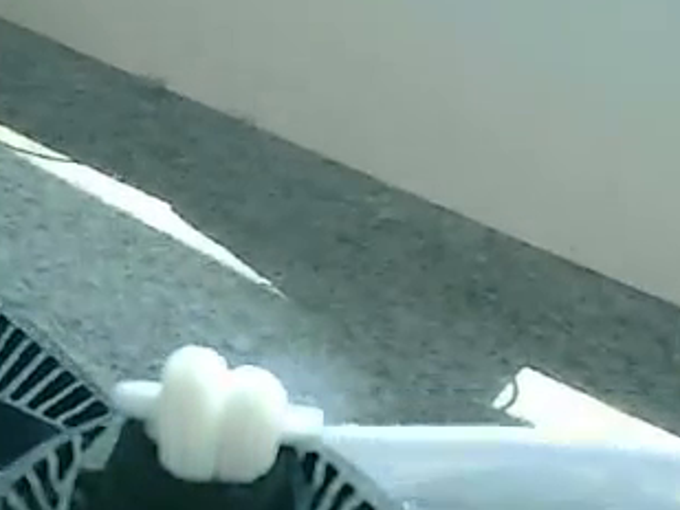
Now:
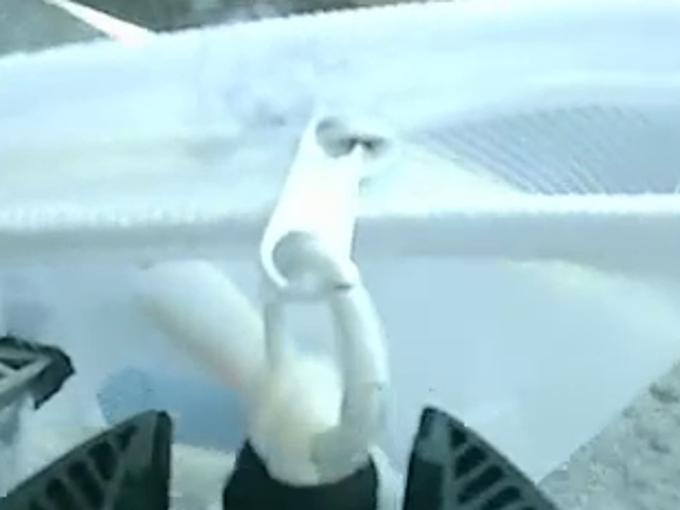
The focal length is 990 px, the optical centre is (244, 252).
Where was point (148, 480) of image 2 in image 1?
on the gripper
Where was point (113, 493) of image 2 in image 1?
on the gripper
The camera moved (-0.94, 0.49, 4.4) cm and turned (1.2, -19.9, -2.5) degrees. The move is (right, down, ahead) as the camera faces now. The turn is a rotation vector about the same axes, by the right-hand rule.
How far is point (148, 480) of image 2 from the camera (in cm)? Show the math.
Same point in image 1: it moves with the camera, so can't triangulate
Depth ≈ 11.6 cm
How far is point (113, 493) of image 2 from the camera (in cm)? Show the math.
Same point in image 1: it moves with the camera, so can't triangulate
Depth ≈ 11.0 cm
